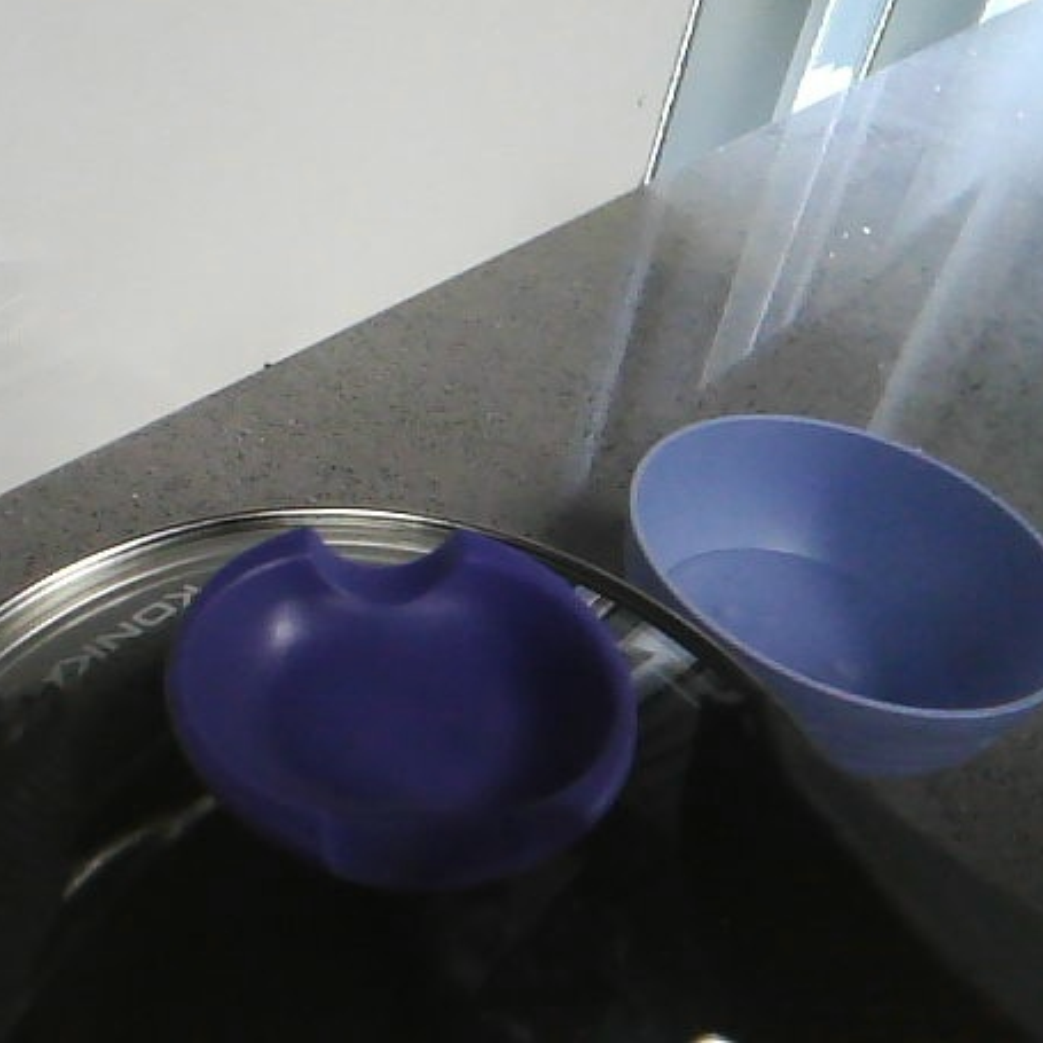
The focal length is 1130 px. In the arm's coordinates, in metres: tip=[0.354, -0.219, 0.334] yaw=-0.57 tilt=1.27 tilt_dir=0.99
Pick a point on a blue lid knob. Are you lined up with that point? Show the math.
Blue lid knob: at (400, 700)
Going straight down, the gripper lands at: (370, 871)
Gap right in the image ~ 0.004 m
Gap up in the image ~ 0.030 m
Image right, in the arm's axes = (cos(yaw), sin(yaw)) = (cos(-0.57), sin(-0.57)) = (0.842, -0.540)
Image up, in the arm's axes = (-sin(yaw), cos(yaw)) = (0.540, 0.842)
Move = gap right * image right + gap up * image up = 0.004 * (0.842, -0.540) + 0.030 * (0.540, 0.842) = (0.020, 0.023) m
New position = tip + move = (0.354, -0.219) + (0.020, 0.023) = (0.374, -0.196) m
Distance to move = sqrt(0.020**2 + 0.023**2) = 0.030 m
Lined up (within 0.02 m)? 0.030 >= 0.02, so no
